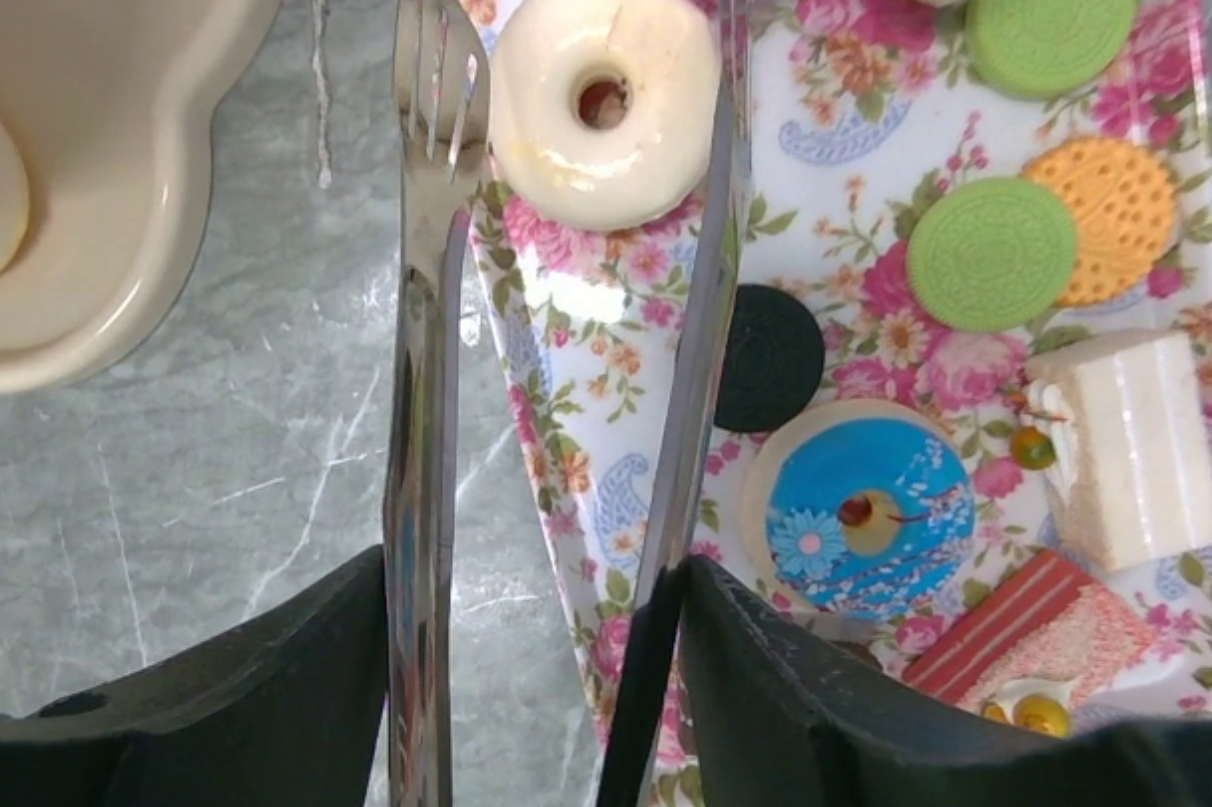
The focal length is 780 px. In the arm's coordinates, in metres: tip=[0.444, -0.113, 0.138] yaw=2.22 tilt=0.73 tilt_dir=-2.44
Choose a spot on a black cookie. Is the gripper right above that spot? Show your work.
Black cookie: pixel (776, 353)
Where the gripper would land: (575, 472)
Error right in the picture ≈ 0.063 m
Error up in the picture ≈ 0.040 m
Picture right, in the arm's axes = (cos(yaw), sin(yaw)) = (cos(2.22), sin(2.22)) = (-0.605, 0.797)
Picture up, in the arm's axes = (-sin(yaw), cos(yaw)) = (-0.797, -0.605)
Move = error right · picture right + error up · picture up = 0.063 · (-0.605, 0.797) + 0.040 · (-0.797, -0.605) = (-0.070, 0.026) m
New position = tip + move = (0.444, -0.113) + (-0.070, 0.026) = (0.374, -0.087) m
Distance to move = √((-0.070)² + 0.026²) = 0.075 m
Lined up (within 0.02 m)? 0.075 ≥ 0.02, so no
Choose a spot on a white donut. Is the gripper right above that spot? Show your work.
White donut: pixel (642, 44)
Where the gripper would land: (575, 472)
Error right in the picture ≈ 0.020 m
Error up in the picture ≈ 0.123 m
Picture right, in the arm's axes = (cos(yaw), sin(yaw)) = (cos(2.22), sin(2.22)) = (-0.605, 0.797)
Picture up, in the arm's axes = (-sin(yaw), cos(yaw)) = (-0.797, -0.605)
Move = error right · picture right + error up · picture up = 0.020 · (-0.605, 0.797) + 0.123 · (-0.797, -0.605) = (-0.110, -0.058) m
New position = tip + move = (0.444, -0.113) + (-0.110, -0.058) = (0.334, -0.171) m
Distance to move = √((-0.110)² + (-0.058)²) = 0.124 m
Lined up (within 0.02 m)? 0.124 ≥ 0.02, so no
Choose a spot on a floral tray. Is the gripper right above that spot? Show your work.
Floral tray: pixel (878, 120)
Where the gripper would land: (575, 472)
Error right in the picture ≈ 0.092 m
Error up in the picture ≈ 0.112 m
Picture right, in the arm's axes = (cos(yaw), sin(yaw)) = (cos(2.22), sin(2.22)) = (-0.605, 0.797)
Picture up, in the arm's axes = (-sin(yaw), cos(yaw)) = (-0.797, -0.605)
Move = error right · picture right + error up · picture up = 0.092 · (-0.605, 0.797) + 0.112 · (-0.797, -0.605) = (-0.145, 0.006) m
New position = tip + move = (0.444, -0.113) + (-0.145, 0.006) = (0.299, -0.107) m
Distance to move = √((-0.145)² + 0.006²) = 0.145 m
Lined up (within 0.02 m)? 0.145 ≥ 0.02, so no
